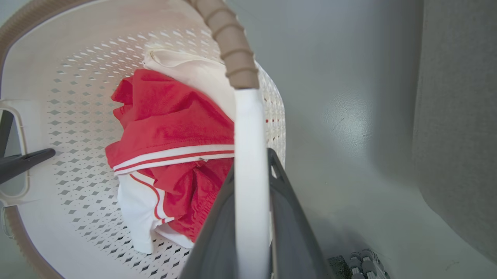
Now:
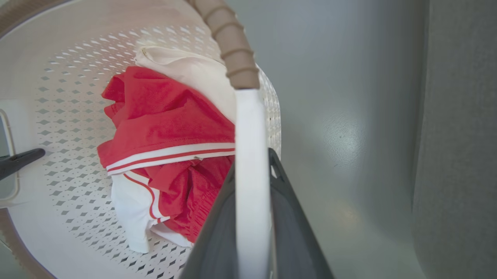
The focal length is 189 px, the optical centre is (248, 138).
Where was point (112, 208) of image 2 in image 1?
[118, 209]
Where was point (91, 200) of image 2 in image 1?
[98, 200]
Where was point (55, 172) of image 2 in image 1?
[64, 171]
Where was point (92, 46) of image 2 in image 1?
[102, 49]
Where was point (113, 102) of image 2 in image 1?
[122, 104]
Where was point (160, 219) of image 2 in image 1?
[164, 220]
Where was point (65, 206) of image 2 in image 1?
[72, 206]
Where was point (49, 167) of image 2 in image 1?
[59, 167]
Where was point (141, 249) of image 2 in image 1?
[146, 250]
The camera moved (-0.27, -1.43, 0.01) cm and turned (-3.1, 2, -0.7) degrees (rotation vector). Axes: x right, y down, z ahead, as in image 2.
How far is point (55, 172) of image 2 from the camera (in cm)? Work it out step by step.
In image 1: (64, 171)
Lens distortion: too large to triangulate
Depth by eye ≈ 21.4 cm
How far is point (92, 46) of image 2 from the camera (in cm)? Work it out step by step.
In image 1: (102, 49)
Lens distortion: too large to triangulate
Depth by eye ≈ 17.8 cm
